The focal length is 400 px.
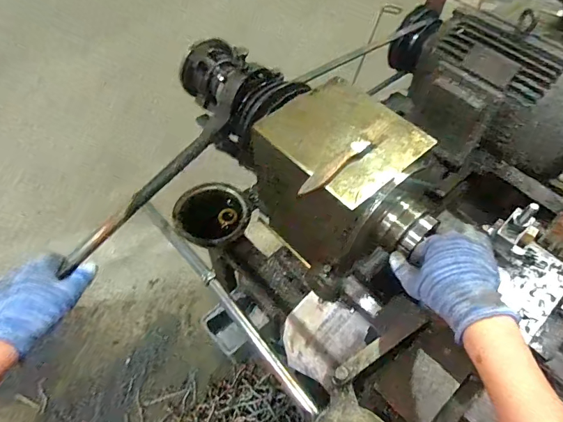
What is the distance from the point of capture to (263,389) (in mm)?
1229

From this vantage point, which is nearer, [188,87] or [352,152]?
[352,152]

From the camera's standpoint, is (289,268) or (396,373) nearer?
(396,373)

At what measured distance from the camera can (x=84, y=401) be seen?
1278 mm

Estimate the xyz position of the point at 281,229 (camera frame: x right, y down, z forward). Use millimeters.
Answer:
(0, 30, 641)

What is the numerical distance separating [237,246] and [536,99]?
0.560m

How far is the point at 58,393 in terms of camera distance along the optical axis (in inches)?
50.69

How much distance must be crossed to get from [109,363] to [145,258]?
393 millimetres

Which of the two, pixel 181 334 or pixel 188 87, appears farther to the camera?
pixel 181 334

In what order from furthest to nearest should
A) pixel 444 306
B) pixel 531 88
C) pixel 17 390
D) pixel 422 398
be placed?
pixel 17 390, pixel 531 88, pixel 422 398, pixel 444 306

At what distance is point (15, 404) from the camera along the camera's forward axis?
49.10 inches

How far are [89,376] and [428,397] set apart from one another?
4.010 ft

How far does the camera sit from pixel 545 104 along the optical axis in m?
0.584

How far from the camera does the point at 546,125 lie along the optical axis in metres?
0.589

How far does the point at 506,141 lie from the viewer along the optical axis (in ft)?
2.102

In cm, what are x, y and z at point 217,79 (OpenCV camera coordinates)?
(-10.2, -20.9, 64.0)

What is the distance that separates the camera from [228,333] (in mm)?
690

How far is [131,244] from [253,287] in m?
0.989

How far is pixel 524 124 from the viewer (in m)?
0.612

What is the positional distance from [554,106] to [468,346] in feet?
1.432

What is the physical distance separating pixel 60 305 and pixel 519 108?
685 mm

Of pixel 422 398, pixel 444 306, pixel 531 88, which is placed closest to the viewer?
pixel 444 306

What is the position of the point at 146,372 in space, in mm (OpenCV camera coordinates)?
(-436, 527, 1321)
